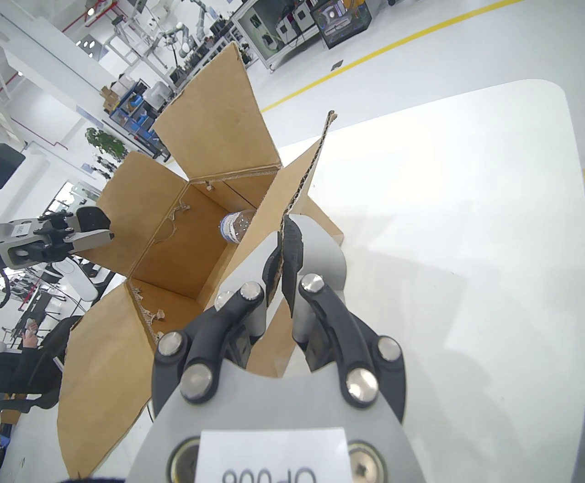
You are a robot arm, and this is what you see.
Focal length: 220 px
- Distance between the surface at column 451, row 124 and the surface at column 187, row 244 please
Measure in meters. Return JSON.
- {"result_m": 0.516}
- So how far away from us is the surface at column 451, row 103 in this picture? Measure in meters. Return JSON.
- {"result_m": 0.325}
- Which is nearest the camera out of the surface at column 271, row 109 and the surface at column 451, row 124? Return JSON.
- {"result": "surface at column 451, row 124"}
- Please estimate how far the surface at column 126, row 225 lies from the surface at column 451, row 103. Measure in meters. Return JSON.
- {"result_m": 0.600}
